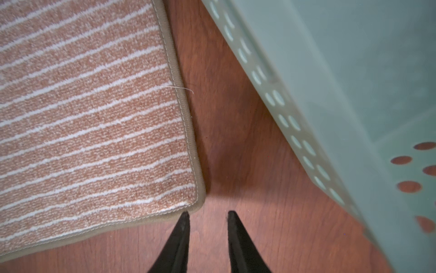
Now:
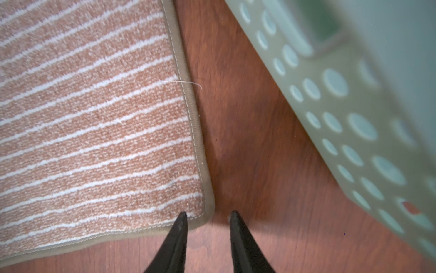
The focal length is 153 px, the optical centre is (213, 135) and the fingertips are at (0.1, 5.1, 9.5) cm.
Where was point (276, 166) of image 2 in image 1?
[257, 158]
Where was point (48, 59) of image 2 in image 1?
[50, 64]
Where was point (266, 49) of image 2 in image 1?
[246, 62]
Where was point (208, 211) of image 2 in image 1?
[200, 199]
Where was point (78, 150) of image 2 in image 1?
[80, 148]
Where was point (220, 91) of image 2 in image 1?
[209, 96]
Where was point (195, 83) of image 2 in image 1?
[187, 89]
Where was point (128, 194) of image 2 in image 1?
[127, 187]
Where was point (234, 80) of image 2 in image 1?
[221, 86]
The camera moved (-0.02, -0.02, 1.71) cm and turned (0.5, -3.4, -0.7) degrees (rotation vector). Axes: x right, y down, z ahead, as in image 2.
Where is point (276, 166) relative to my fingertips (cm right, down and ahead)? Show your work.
Match in image 1: (257, 158)
Lens distortion: small
With the camera's turn undone = (257, 158) rotated by (-0.5, 3.4, 0.7) degrees = (267, 160)
Shift in x = 267 - 276 = -9 px, too small to triangulate
Estimated depth ≈ 10.5 cm
Right of the camera = (x - centre x) × depth / focal length = (276 - 213) × 10.5 / 153 = 4.3 cm
Down from the camera = (y - centre y) × depth / focal length = (166 - 135) × 10.5 / 153 = 2.1 cm
Offset = (right, down, depth) - fingertips = (4.3, 2.1, 10.5) - (0.1, 5.1, 9.5) = (4.2, -3.0, 1.0) cm
Between the fingers? no
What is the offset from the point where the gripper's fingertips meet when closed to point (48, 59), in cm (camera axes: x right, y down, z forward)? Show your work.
Match in image 1: (50, 64)
Lens distortion: small
With the camera's turn undone = (50, 64) rotated by (-0.5, 3.4, 0.7) degrees = (70, 68)
Shift in x = 70 - 48 = 22 px
Pixels from centre = 70 - 213 = -143 px
Depth = (focal length × move right - pixels from centre × move ahead) / shift = (153 × (-0.02) - (-143) × 1.71) / 22 = (-3.06 - (-244.53)) / 22 = 241.47 / 22 = 11.0 cm
Right of the camera ≈ -11.8 cm
Down from the camera ≈ -5.1 cm
Offset = (right, down, depth) - fingertips = (-11.8, -5.1, 11.0) - (0.1, 5.1, 9.5) = (-11.9, -10.2, 1.5) cm
Between the fingers? no
